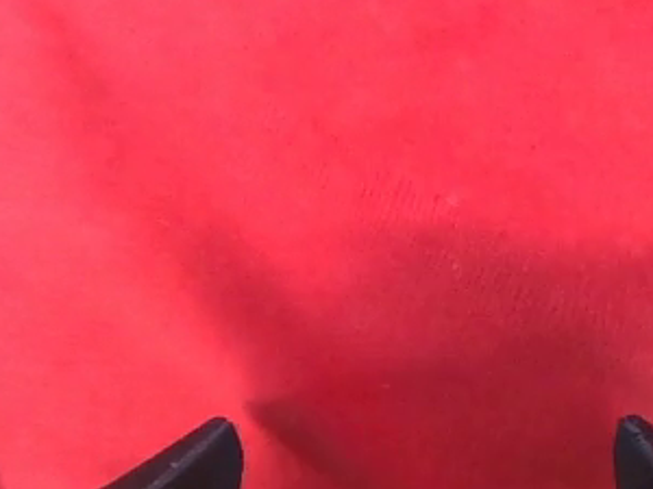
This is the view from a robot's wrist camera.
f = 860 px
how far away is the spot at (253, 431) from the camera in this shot 7 in
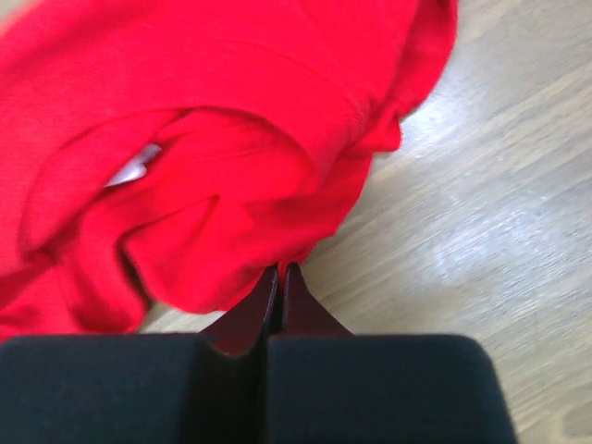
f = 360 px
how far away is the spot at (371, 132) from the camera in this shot 5 in
